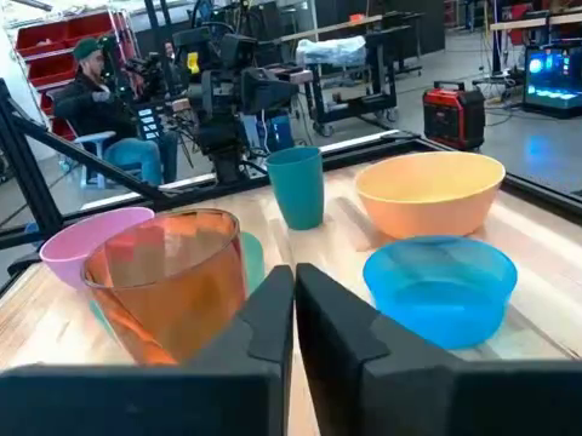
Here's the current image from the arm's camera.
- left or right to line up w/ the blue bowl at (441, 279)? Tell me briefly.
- To line up with the blue bowl at (441, 279), the gripper must shift right.
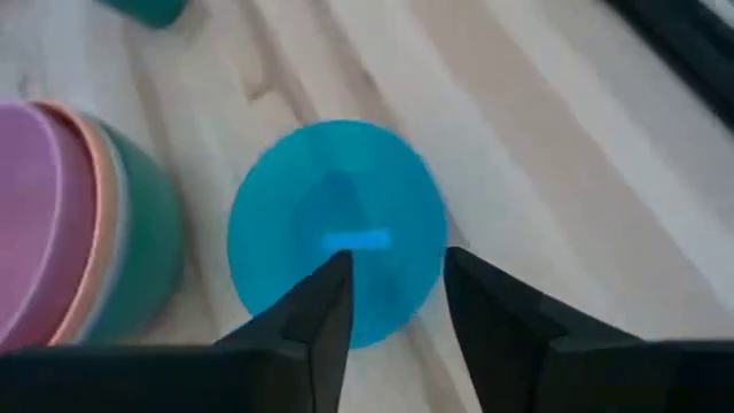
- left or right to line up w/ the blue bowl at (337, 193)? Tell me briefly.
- To line up with the blue bowl at (337, 193), the gripper must shift left.
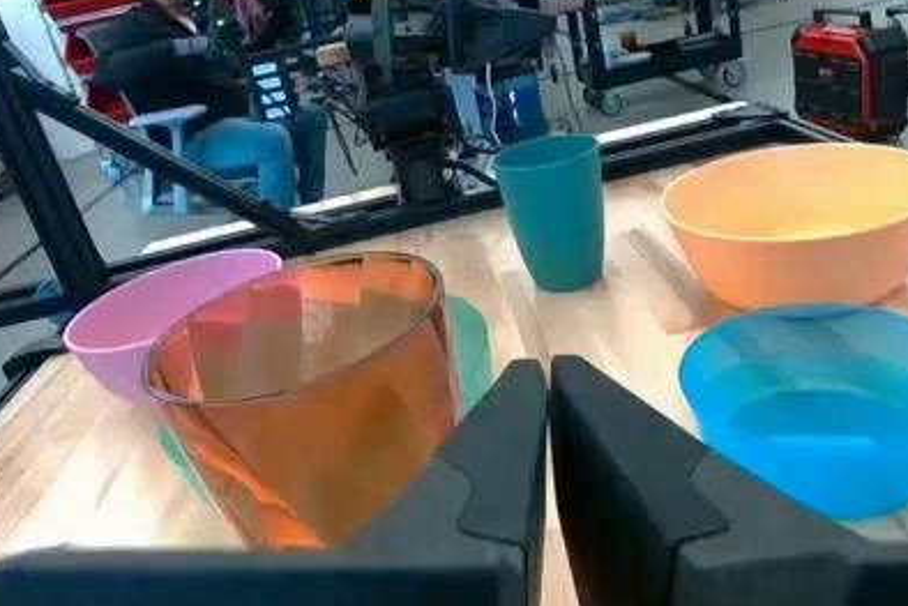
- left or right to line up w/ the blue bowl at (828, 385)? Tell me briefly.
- To line up with the blue bowl at (828, 385), the gripper must shift right.
